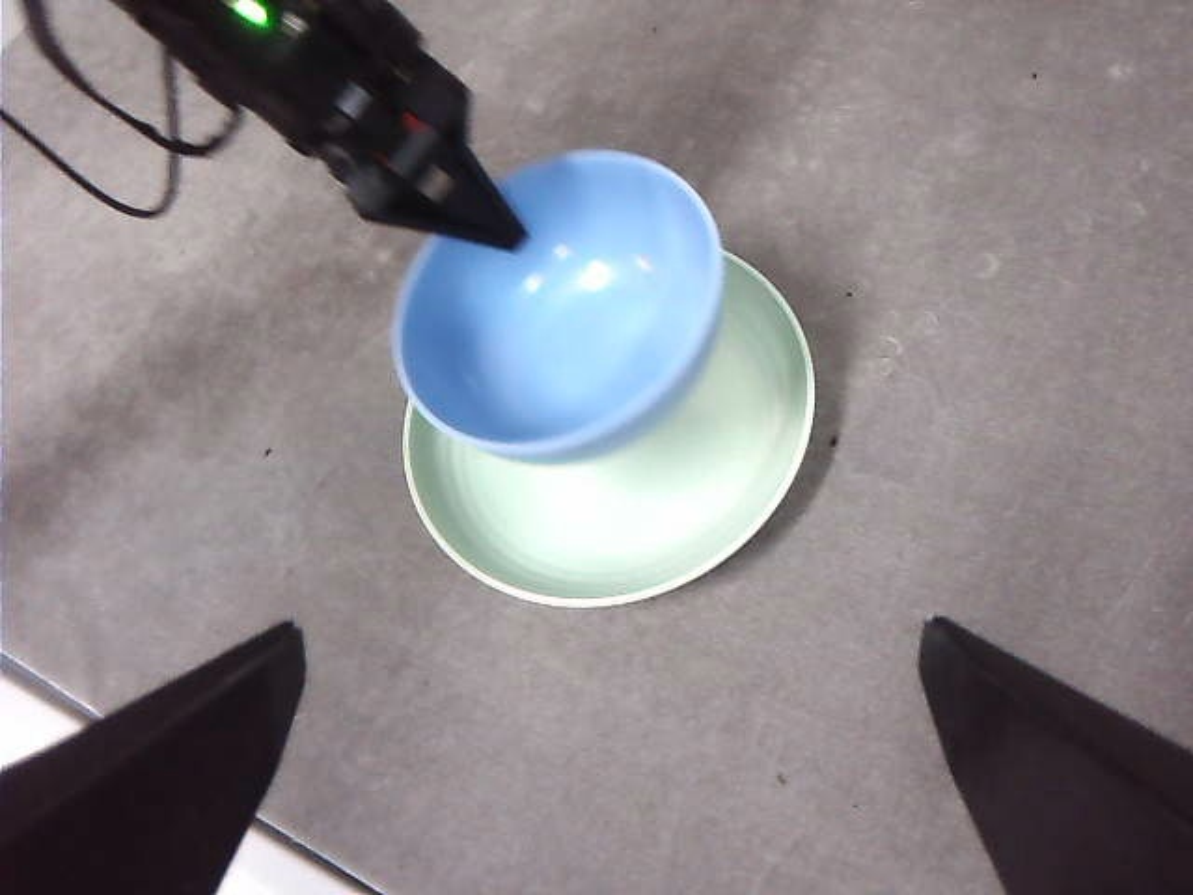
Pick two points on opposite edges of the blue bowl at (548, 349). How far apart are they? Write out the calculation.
Actual size ≈ 13.7 cm
Edge pixels: (429, 419), (703, 203)
Apparent size = √((703 - 429)² + (419 - 203)²) = 349 px
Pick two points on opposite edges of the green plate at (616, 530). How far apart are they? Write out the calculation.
Actual size ≈ 18.7 cm
Edge pixels: (442, 545), (812, 368)
Apparent size = √((812 - 442)² + (545 - 368)²) = 410 px
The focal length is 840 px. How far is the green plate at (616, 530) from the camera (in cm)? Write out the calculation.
Distance = focal length · actual size / apparent size = 840 · 18.7 / 410 = 38.3 cm
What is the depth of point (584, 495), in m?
0.402
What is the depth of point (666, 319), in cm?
35.5
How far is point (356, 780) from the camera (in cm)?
37.2
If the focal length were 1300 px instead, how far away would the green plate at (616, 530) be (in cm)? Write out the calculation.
Distance = focal length · actual size / apparent size = 1300 · 18.7 / 410 = 59.3 cm
